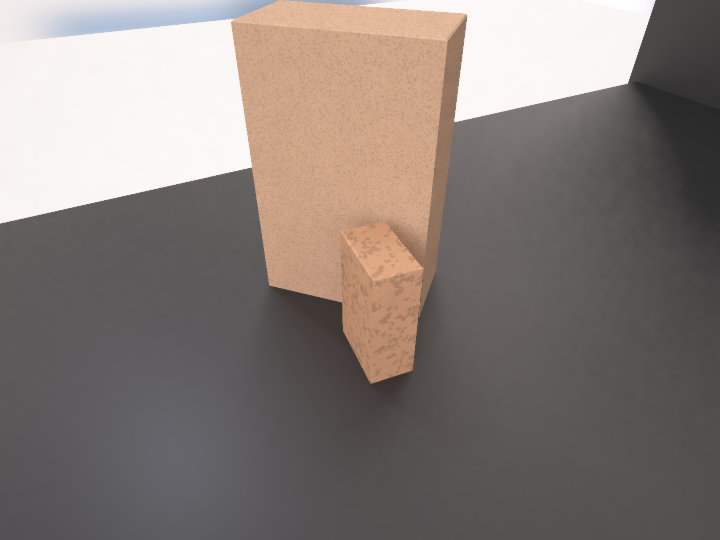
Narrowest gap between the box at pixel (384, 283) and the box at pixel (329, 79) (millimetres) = 7
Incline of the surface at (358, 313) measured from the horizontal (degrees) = 90
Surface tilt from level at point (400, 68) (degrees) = 90
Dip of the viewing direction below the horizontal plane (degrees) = 39
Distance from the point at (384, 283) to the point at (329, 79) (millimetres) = 99
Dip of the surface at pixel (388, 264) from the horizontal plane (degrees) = 0
